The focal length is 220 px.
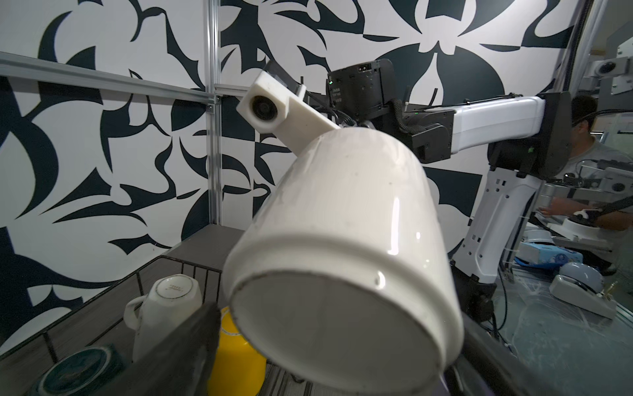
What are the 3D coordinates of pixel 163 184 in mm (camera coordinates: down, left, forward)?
(-13, 463, 631)

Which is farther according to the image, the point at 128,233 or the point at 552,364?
the point at 128,233

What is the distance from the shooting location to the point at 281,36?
69.1 centimetres

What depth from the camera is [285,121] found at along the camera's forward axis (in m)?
0.18

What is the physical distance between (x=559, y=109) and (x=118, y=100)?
81.7cm

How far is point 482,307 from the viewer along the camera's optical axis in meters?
0.41

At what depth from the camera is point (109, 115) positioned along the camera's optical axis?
1.568 ft

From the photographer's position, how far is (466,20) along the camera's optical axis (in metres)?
0.60

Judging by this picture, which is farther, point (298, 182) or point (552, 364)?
point (552, 364)

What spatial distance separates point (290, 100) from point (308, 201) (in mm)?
125

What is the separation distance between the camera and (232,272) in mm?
65

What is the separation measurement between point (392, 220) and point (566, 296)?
2.939ft

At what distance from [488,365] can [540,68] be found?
32.80 inches

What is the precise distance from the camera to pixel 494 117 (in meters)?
0.30

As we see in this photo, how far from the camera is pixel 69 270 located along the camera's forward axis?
1.441 ft

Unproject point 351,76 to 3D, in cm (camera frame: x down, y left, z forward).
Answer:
(-10.8, -2.8, 22.5)

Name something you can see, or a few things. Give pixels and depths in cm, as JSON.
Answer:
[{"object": "white mug", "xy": [164, 301], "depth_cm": 30.1}]

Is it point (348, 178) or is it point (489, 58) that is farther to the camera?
point (489, 58)
